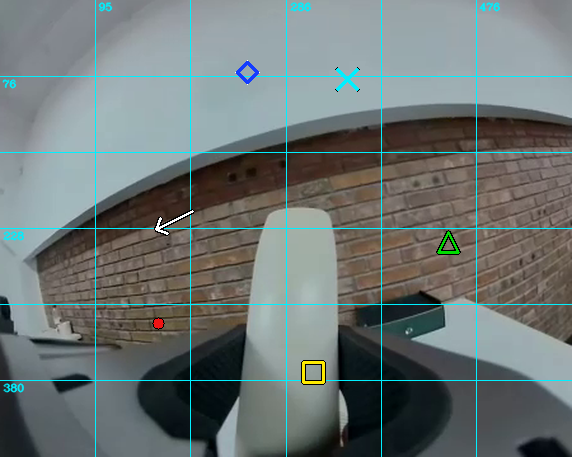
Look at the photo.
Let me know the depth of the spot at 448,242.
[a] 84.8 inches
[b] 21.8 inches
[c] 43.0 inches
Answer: b
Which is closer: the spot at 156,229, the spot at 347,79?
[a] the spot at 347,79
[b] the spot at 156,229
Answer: a
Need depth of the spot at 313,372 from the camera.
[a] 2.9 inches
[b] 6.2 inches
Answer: a
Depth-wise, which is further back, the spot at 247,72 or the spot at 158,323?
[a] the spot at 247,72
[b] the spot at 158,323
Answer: b
